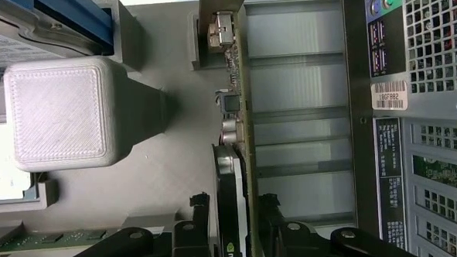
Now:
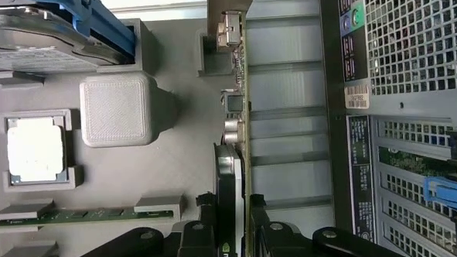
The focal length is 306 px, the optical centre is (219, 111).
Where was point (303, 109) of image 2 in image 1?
[320, 110]
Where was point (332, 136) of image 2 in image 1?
[355, 143]
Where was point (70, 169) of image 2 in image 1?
[41, 185]
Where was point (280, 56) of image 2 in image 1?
[292, 48]
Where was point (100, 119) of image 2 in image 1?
[35, 132]
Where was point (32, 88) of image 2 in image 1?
out of view
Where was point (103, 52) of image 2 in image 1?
[68, 39]
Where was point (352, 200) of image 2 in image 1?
[380, 218]
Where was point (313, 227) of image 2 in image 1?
hidden
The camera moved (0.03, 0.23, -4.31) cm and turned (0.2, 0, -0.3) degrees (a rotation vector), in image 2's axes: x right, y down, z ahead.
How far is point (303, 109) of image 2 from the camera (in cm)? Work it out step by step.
In image 1: (320, 110)
Lens distortion: small
Corrected for the turn = (320, 110) rotated by (-0.2, 0, 0.3) degrees = (320, 112)
Parallax in x = 320 - 303 = 17 px
Pixels from centre = 320 - 219 = 101 px
Depth = (focal length · move right - pixels from centre · move ahead) / parallax = (306 · 0.03 - 101 · (-4.31)) / 17 = (9.18 - (-435.31)) / 17 = 444.49 / 17 = 26.1 cm
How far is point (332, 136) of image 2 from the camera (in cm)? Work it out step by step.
In image 1: (355, 143)
Lens distortion: small
Corrected for the turn = (355, 143) rotated by (-0.2, 0, 0.3) degrees = (355, 145)
Parallax in x = 355 - 332 = 23 px
Pixels from centre = 355 - 219 = 136 px
Depth = (focal length · move right - pixels from centre · move ahead) / parallax = (306 · 0.03 - 136 · (-4.31)) / 23 = (9.18 - (-586.16)) / 23 = 595.34 / 23 = 25.9 cm
